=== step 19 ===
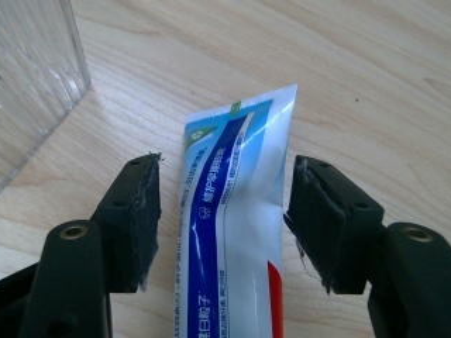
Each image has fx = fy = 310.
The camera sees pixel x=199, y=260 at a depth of 4.2in.
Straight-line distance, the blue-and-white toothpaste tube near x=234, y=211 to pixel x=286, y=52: 4.4in.
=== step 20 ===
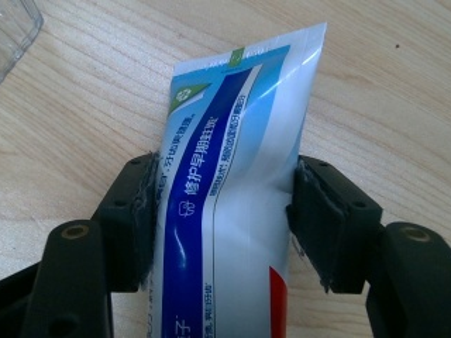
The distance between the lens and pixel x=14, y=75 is 4.3in.
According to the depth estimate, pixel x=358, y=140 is 5.2in from the camera.
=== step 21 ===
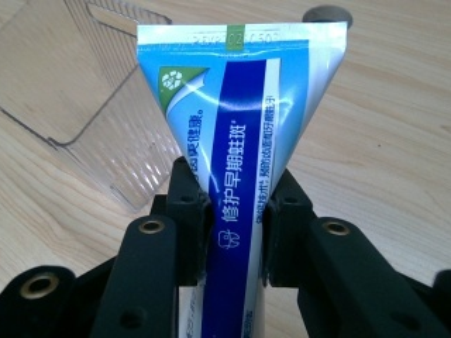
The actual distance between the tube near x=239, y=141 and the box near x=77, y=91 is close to 9.0in.
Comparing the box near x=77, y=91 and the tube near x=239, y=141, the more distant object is the box.
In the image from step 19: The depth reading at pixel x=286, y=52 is 7.3in.
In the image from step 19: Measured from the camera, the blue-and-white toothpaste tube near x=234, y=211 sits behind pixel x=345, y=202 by 1.7in.
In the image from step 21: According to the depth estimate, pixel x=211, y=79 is 2.9in from the camera.
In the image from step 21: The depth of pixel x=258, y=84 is 2.9in.
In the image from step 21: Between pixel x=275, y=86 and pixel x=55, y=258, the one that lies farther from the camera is pixel x=55, y=258.
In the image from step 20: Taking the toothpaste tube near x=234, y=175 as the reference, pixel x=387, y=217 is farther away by 1.6in.
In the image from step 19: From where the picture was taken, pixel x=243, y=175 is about 4.7in away.
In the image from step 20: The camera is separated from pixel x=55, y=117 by 4.3in.
